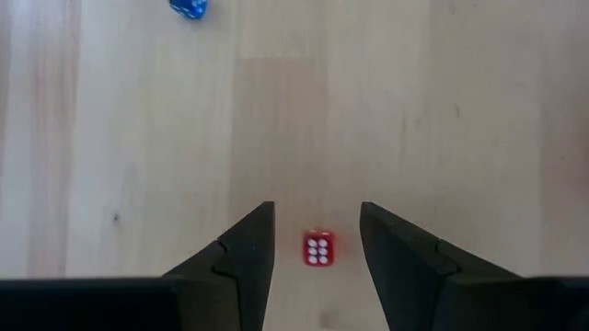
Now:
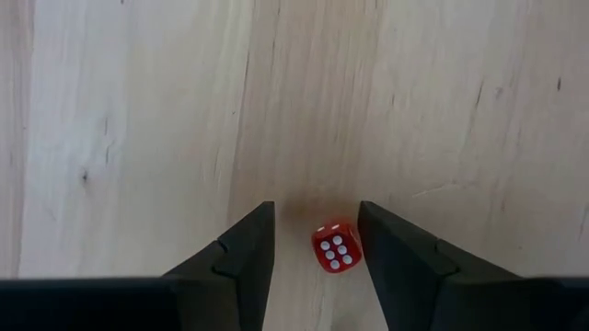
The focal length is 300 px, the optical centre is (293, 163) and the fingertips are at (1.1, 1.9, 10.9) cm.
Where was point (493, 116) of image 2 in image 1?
[417, 139]
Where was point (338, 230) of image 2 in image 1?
[321, 234]
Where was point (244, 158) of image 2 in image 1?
[237, 187]
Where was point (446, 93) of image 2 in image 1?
[380, 127]
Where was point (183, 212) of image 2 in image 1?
[193, 235]
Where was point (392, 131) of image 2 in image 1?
[346, 157]
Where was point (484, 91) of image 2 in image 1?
[407, 123]
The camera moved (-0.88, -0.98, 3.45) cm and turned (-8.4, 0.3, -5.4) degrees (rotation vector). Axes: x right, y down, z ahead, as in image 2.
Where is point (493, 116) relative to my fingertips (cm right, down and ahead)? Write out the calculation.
Match in image 1: (417, 139)
Lens distortion: small
With the camera's turn undone = (417, 139) rotated by (8.4, -0.3, 5.4) degrees = (421, 106)
Shift in x = 421 - 493 = -72 px
Pixels from centre = 421 - 293 = 128 px
Depth = (focal length · move right - pixels from centre · move ahead) / shift = (300 · (-0.88) - 128 · 3.45) / (-72) = (-264 - 441.6) / (-72) = -705.6 / (-72) = 9.8 cm
Right of the camera = (x - centre x) · depth / focal length = (493 - 293) · 9.8 / 300 = 6.5 cm
Down from the camera = (y - centre y) · depth / focal length = (116 - 163) · 9.8 / 300 = -1.5 cm
From the fingertips = (right, down, depth) - fingertips = (6.5, -1.5, 9.8) - (1.1, 1.9, 10.9) = (5.4, -3.4, -1.1) cm
Between the fingers? no
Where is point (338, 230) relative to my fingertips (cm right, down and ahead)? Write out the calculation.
Match in image 1: (321, 234)
Lens distortion: small
With the camera's turn undone = (321, 234) rotated by (8.4, -0.3, 5.4) degrees = (314, 191)
Shift in y = 191 - 230 = -39 px
Pixels from centre = 191 - 163 = 28 px
Depth = (focal length · move down - pixels from centre · move ahead) / shift = (300 · (-0.98) - 28 · 3.45) / (-39) = (-294 - 96.6) / (-39) = -390.6 / (-39) = 10.0 cm
Right of the camera = (x - centre x) · depth / focal length = (338 - 293) · 10.0 / 300 = 1.5 cm
Down from the camera = (y - centre y) · depth / focal length = (230 - 163) · 10.0 / 300 = 2.2 cm
From the fingertips = (right, down, depth) - fingertips = (1.5, 2.2, 10.0) - (1.1, 1.9, 10.9) = (0.4, 0.3, -0.9) cm
Between the fingers? yes
